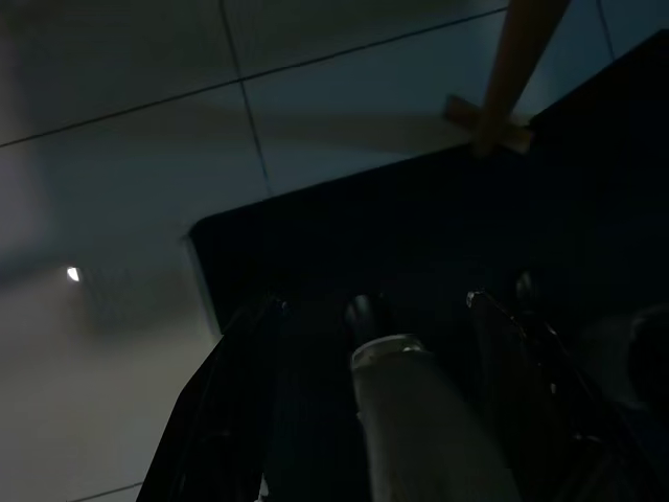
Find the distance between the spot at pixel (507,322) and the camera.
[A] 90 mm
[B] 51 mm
[A]
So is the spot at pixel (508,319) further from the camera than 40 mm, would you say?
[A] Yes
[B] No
[A]
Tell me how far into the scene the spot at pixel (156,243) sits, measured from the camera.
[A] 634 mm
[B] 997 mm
[A]
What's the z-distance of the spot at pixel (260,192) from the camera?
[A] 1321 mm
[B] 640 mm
[B]
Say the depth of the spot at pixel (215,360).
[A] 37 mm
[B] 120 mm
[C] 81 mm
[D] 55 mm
[C]
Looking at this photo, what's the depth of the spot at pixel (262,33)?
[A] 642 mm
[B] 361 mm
[A]
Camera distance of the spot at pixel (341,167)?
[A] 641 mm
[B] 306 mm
[A]
